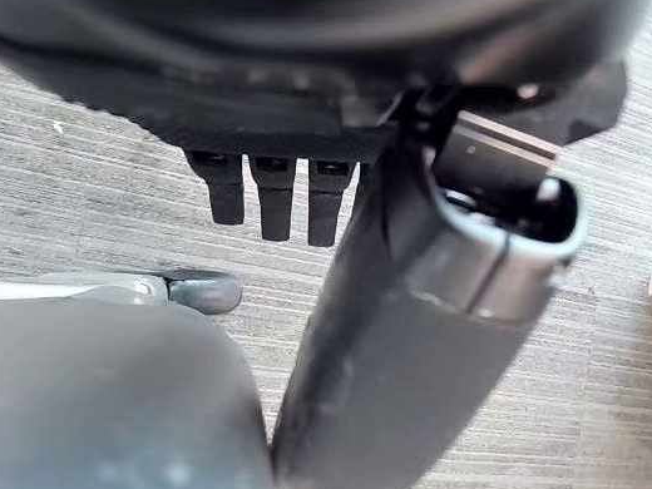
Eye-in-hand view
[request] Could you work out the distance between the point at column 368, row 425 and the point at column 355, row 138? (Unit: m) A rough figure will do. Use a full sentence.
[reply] Between the point at column 368, row 425 and the point at column 355, row 138, the distance is 0.06 m.
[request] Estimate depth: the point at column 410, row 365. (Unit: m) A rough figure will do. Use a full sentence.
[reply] The z-distance from the camera to the point at column 410, row 365 is 0.06 m.
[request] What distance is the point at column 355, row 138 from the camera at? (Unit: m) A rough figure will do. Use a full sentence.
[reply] The point at column 355, row 138 appears at a camera distance of 0.08 m.
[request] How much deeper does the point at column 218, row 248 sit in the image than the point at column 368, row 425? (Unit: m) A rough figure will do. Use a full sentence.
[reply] Depth-wise, the point at column 218, row 248 exceeds the point at column 368, row 425 by 0.58 m.
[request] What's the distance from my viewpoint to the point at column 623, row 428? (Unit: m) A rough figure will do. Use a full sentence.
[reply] The point at column 623, row 428 is at a depth of 0.82 m.
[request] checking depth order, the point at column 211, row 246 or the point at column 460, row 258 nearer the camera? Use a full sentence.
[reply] Of the point at column 211, row 246 and the point at column 460, row 258, the lower depth value goes to the point at column 460, row 258.
